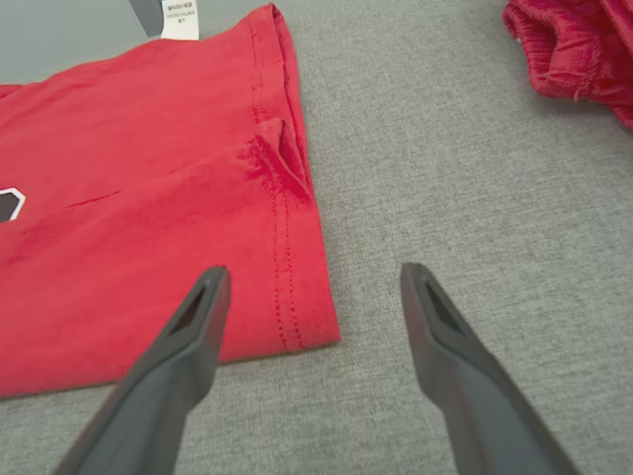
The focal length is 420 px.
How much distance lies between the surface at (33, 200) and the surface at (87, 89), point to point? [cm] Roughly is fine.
10 cm.
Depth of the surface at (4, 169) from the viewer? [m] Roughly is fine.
0.23 m.
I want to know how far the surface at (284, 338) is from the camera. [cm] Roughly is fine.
14 cm.
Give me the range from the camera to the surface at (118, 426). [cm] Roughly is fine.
6 cm.
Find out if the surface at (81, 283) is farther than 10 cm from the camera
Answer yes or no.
Yes.
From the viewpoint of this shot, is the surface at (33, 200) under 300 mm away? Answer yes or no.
Yes.
